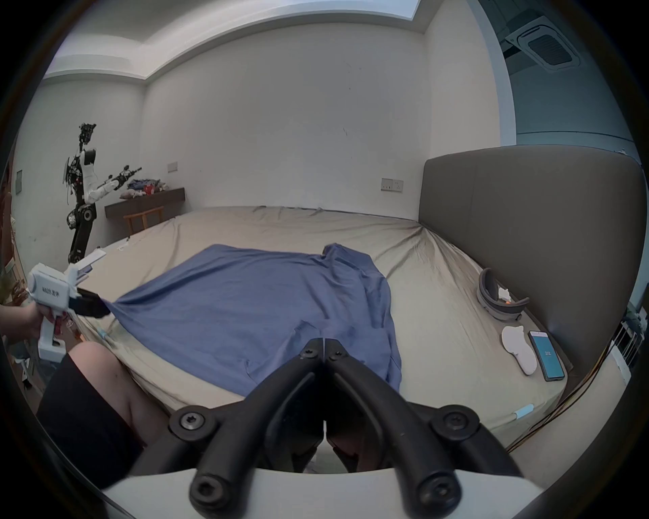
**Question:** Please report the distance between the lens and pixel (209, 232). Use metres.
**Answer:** 0.849

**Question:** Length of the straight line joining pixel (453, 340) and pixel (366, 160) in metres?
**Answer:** 1.356

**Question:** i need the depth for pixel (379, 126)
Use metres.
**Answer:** 1.182

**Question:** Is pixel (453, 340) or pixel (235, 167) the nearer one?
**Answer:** pixel (453, 340)

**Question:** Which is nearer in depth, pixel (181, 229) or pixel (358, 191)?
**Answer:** pixel (181, 229)

